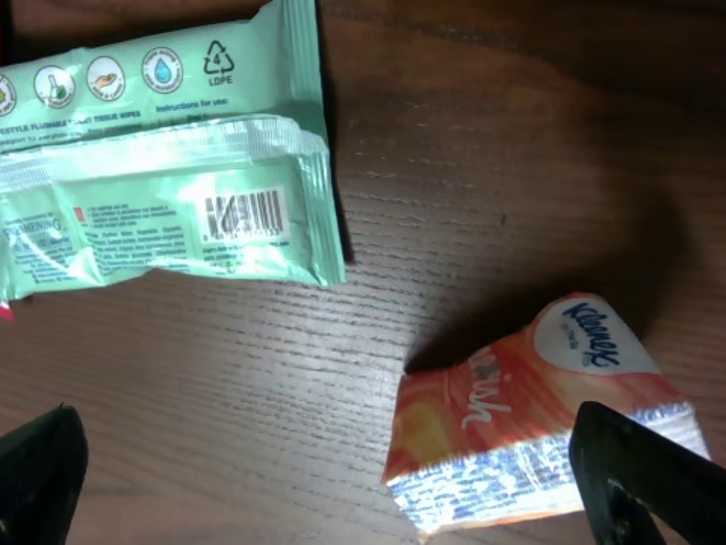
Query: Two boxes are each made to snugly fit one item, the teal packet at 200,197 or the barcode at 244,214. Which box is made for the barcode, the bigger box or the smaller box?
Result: The smaller box.
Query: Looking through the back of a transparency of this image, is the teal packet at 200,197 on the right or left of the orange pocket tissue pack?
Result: Right.
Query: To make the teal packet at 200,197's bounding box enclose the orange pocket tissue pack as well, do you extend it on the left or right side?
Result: Right.
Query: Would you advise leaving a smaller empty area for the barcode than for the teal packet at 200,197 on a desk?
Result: Yes.
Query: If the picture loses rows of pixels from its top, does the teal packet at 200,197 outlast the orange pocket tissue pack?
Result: No.
